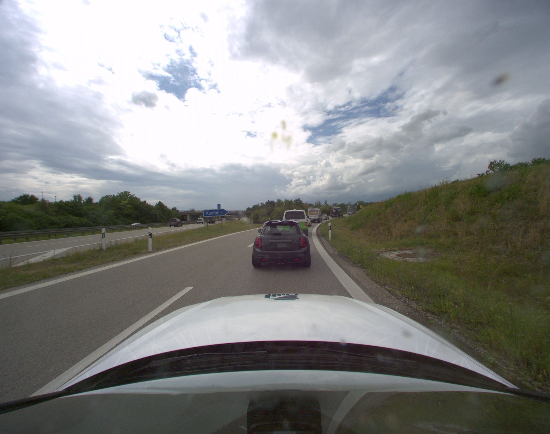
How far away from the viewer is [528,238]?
5546 millimetres

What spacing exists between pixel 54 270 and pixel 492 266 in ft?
39.5

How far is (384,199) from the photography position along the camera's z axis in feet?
77.6

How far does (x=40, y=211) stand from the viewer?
43296 mm

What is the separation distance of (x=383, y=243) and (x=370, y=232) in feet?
16.6

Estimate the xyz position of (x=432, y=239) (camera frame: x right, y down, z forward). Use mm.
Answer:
(6366, 901, 8216)

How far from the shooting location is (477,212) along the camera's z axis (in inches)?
315

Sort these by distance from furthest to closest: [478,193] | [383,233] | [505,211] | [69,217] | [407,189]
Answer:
[69,217], [407,189], [383,233], [478,193], [505,211]

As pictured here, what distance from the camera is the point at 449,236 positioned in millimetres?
7898

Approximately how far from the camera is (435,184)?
43.8 feet

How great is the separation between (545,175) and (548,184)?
84 centimetres

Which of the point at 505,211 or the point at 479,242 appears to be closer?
the point at 479,242

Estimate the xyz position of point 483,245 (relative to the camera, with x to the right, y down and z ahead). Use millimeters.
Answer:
(6526, 886, 6319)

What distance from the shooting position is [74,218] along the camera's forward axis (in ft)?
157

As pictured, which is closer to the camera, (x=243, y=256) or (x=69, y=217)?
(x=243, y=256)

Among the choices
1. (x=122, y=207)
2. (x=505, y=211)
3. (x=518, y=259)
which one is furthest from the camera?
(x=122, y=207)

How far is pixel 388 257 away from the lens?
6994 millimetres

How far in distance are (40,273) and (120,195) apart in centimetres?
8049

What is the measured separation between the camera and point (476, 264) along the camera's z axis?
5.41 meters

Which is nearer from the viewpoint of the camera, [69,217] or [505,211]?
[505,211]

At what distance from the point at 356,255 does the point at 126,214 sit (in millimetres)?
84311

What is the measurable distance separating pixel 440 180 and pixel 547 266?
989 cm

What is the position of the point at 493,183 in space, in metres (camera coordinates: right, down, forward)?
(9.49, -1.45, 8.76)
